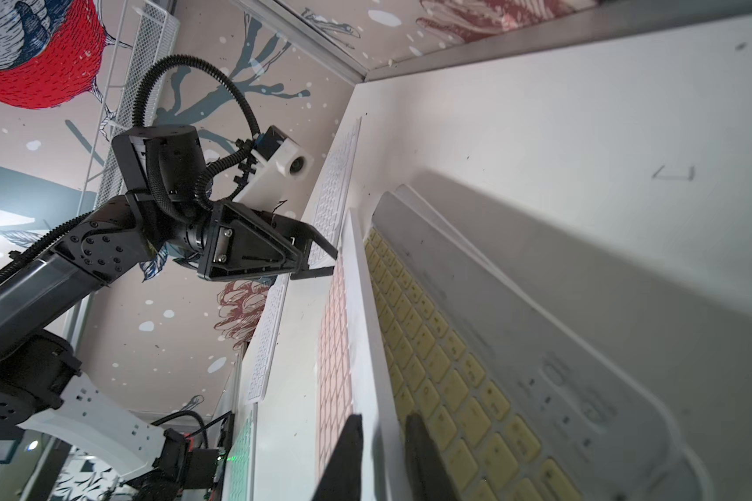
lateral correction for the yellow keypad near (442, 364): right
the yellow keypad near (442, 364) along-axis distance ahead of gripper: 5 centimeters
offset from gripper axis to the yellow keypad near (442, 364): right by 3 centimeters / down by 3 centimeters
